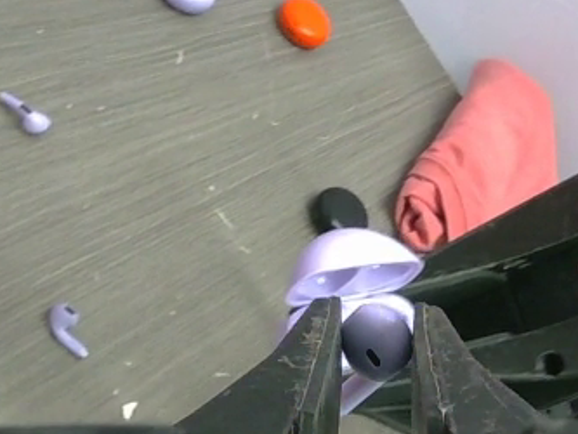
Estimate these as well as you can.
Which object has the greater depth, the spot at (157, 403) or the spot at (181, 170)? The spot at (181, 170)
Is the spot at (301, 73) or is the spot at (577, 294) the farther one from the camera? The spot at (301, 73)
In this picture, how far from the camera is the spot at (570, 52)? 27.8 inches
From where this photo was taken, how far away is the spot at (301, 181)? 22.0 inches
Could you estimate how far the spot at (327, 165) is from the camera? 23.0 inches
Estimate, in the real 3D scene, the distance from the spot at (157, 403) to the spot at (327, 165). 10.1 inches
What's the 3D distance the spot at (301, 181) to the spot at (570, 52)? 14.1 inches
